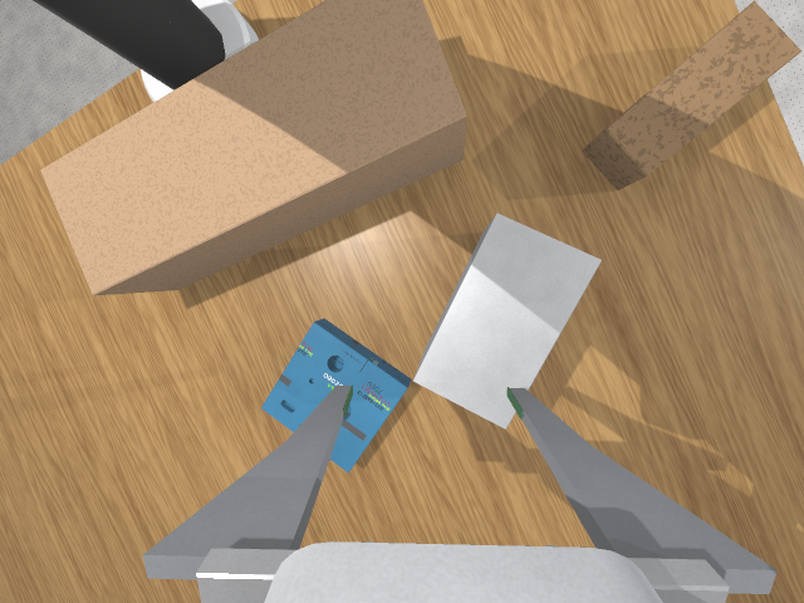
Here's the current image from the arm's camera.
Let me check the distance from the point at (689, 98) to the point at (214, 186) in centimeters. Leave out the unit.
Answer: 26.4
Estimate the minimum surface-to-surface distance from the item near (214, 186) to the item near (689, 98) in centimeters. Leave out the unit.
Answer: 7.6
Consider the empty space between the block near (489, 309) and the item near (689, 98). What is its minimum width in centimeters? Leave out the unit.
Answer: 6.1
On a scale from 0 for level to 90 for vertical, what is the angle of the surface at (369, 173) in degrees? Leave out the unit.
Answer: 90
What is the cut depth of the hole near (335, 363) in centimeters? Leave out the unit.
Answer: 1.0
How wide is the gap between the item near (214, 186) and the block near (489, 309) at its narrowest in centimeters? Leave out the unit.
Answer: 5.1
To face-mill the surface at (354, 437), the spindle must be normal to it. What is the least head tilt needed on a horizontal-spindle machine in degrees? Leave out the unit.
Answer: 90
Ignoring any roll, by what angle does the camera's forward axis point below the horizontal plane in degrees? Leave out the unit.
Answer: 80
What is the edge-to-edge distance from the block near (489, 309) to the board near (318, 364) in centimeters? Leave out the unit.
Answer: 2.6
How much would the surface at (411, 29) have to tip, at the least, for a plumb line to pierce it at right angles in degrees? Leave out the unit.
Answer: 0
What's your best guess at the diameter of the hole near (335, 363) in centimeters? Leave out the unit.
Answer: 1.3
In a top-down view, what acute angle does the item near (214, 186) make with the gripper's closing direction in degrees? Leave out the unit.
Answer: 22
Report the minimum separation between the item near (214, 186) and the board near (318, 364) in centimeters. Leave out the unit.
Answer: 6.6
